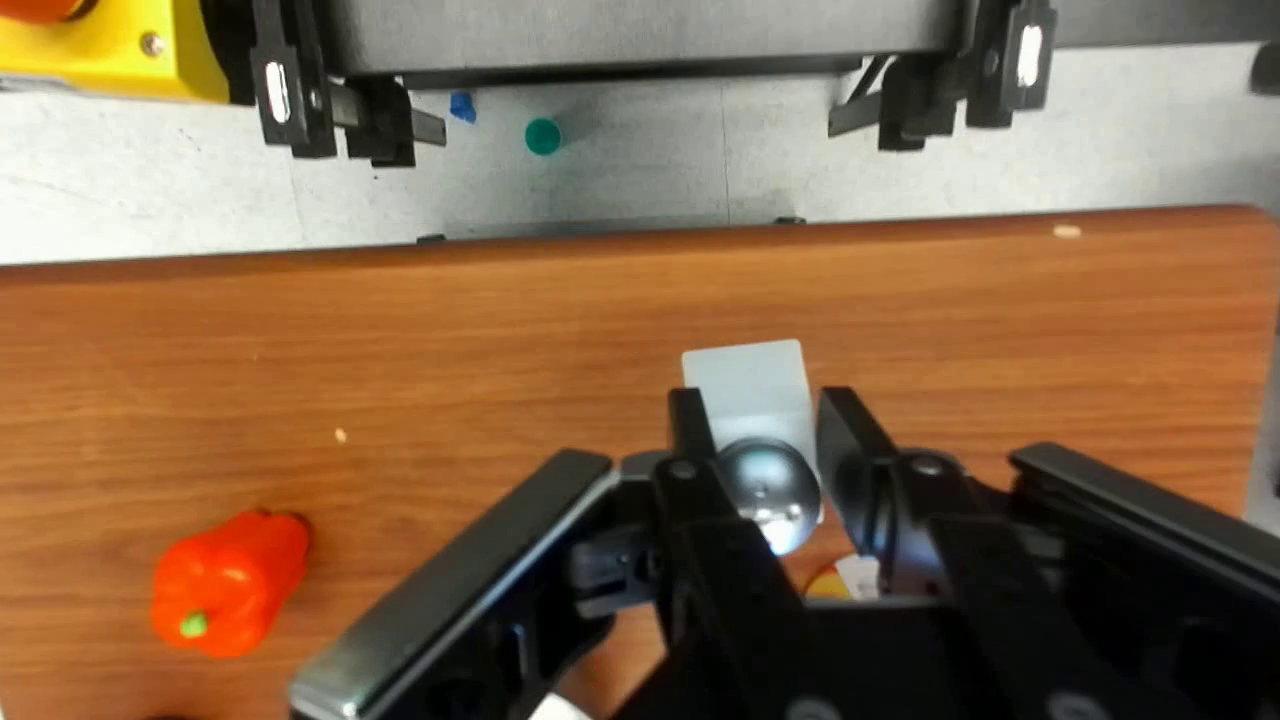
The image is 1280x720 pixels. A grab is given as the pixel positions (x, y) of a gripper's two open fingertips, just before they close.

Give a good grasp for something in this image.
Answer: [[137, 548], [341, 585]]

